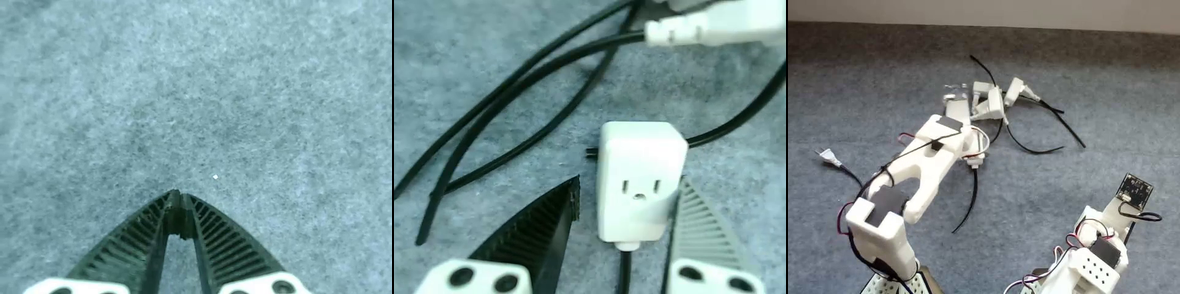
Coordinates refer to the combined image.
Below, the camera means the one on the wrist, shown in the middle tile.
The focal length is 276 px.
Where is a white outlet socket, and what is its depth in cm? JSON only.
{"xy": [639, 178], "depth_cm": 10.2}
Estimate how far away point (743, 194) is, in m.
0.130
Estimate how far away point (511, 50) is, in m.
0.108
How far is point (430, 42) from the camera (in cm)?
10.5
